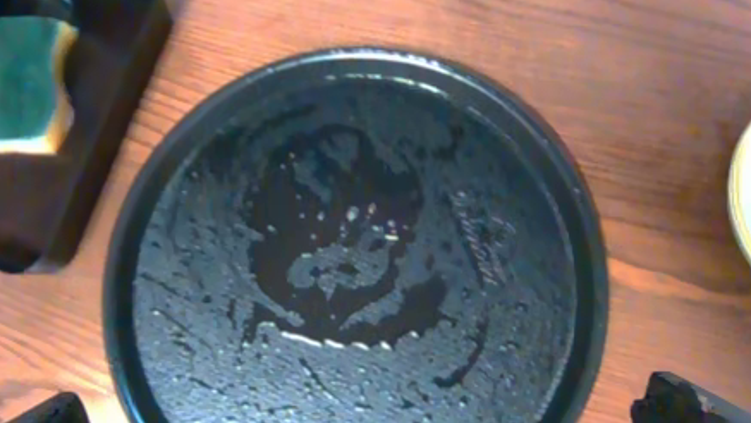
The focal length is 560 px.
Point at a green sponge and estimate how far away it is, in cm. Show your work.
Location: (23, 124)
Opposite edges: (16, 152), (37, 18)
Size in the image = √((37 - 16)² + (152 - 18)²) = 136 px
Physical size ≈ 11.7 cm
Depth = focal length × physical size / size in the image = 560 × 11.7 / 136 = 48.2 cm
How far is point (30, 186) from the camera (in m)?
0.468
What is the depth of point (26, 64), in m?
0.465
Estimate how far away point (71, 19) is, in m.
0.504
